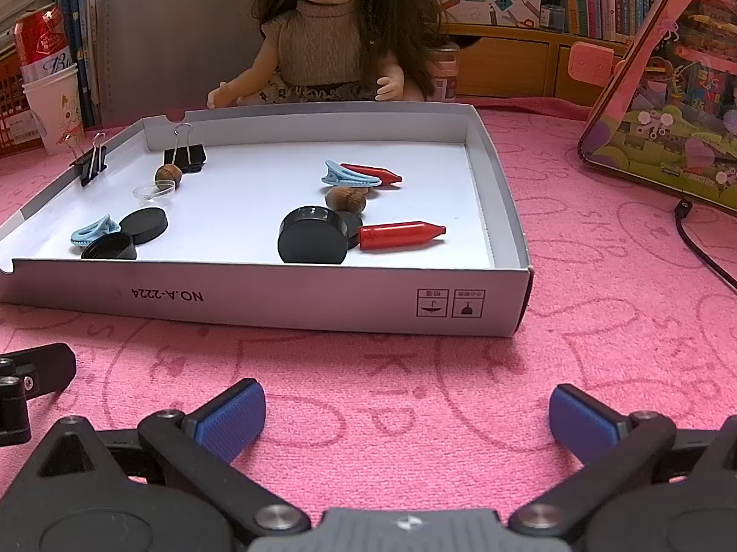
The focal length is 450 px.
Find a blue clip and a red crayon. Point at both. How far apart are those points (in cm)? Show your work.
Blue clip: at (93, 232), depth ≈ 22.2 cm
Red crayon: at (394, 234), depth ≈ 23.2 cm
Offset across the image ≈ 18.5 cm
Depth offset = 23.2 - 22.2 = 1.0 cm
Distance = √(offset across the image² + depth offset²) = √(18.5² + 1.0²) = 18.5 cm
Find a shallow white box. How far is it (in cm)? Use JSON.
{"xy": [217, 267], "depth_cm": 16.5}
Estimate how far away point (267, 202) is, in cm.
27.4
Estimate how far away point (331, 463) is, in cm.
13.9
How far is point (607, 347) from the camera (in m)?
0.184
